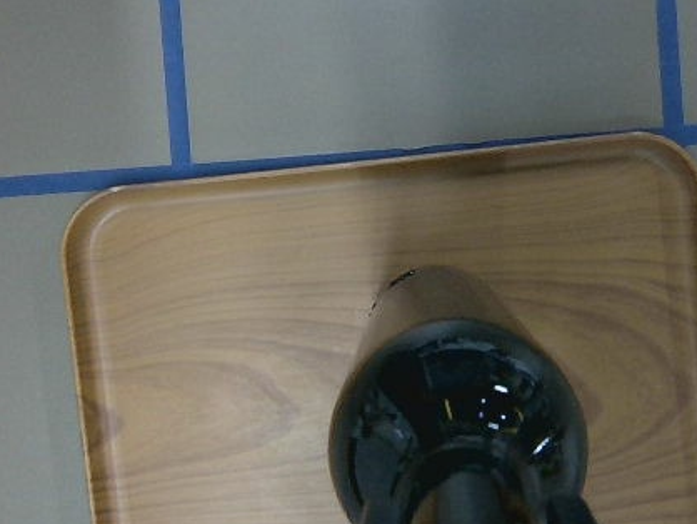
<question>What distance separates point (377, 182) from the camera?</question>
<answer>378 mm.</answer>
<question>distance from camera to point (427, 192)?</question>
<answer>375 mm.</answer>
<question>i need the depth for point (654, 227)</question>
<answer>364 mm.</answer>
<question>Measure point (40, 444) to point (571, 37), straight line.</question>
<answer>332 mm.</answer>
